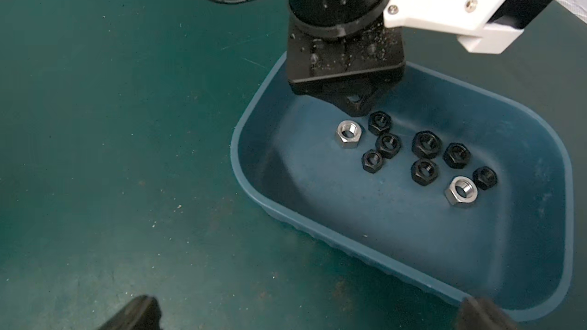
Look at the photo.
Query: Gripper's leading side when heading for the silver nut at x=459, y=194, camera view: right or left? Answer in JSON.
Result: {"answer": "right"}
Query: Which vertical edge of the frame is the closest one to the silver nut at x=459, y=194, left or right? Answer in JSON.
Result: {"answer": "right"}
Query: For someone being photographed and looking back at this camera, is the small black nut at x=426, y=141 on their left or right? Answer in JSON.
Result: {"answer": "left"}
